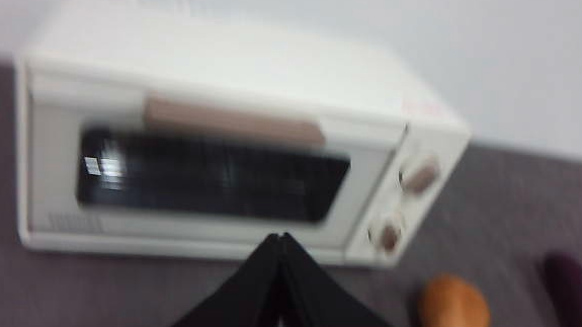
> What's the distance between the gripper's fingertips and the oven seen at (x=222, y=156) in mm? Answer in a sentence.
It measures 263 millimetres.
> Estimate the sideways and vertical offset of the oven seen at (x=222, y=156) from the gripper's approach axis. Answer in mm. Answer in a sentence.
The in-plane displacement from the gripper axis to the oven seen at (x=222, y=156) amounts to 48 millimetres to the left and 63 millimetres down.
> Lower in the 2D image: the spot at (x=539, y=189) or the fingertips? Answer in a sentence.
In the 2D image, the fingertips appear lower than the spot at (x=539, y=189).
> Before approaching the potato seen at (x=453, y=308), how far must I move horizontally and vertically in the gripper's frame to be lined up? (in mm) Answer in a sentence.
It's 160 millimetres to the right and 209 millimetres down.
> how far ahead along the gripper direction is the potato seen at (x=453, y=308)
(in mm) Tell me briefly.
Roughly 243 millimetres ahead of the tips.
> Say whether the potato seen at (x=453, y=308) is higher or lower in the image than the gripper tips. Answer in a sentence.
The potato seen at (x=453, y=308) is lower in the image.
